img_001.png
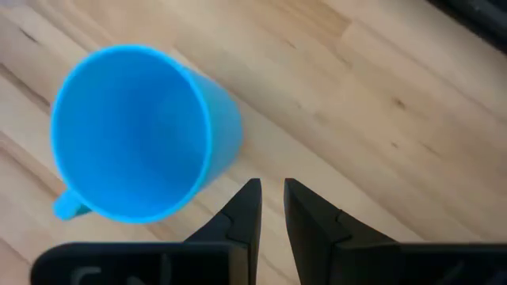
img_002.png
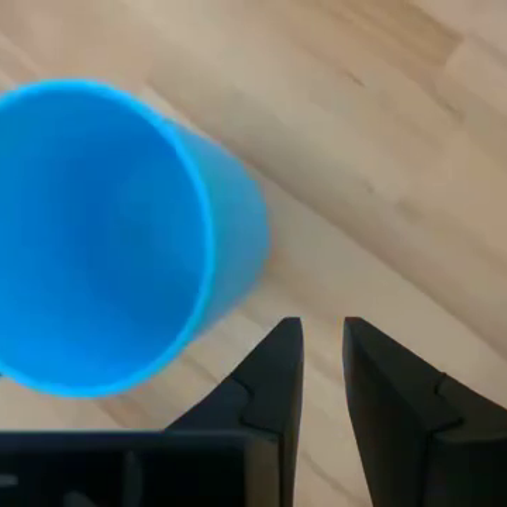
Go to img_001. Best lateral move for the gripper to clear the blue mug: right.
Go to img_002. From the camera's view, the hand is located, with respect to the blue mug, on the right.
